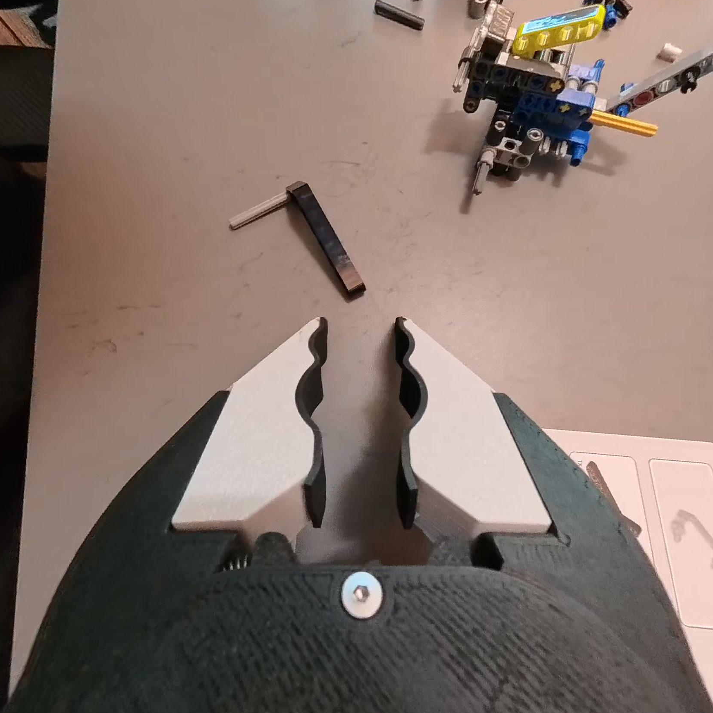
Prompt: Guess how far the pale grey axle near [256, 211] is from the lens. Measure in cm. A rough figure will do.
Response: It's 17 centimetres away.

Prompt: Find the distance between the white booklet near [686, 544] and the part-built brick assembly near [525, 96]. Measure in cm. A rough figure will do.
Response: Looks like 19 centimetres.

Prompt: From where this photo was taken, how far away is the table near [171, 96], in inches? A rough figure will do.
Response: Its depth is about 8 inches.

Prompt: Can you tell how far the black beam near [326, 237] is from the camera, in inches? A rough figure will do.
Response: Roughly 6 inches.

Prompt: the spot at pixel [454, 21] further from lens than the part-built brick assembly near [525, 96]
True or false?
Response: True

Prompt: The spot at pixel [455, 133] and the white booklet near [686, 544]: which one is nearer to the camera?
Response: The white booklet near [686, 544] sits closer.

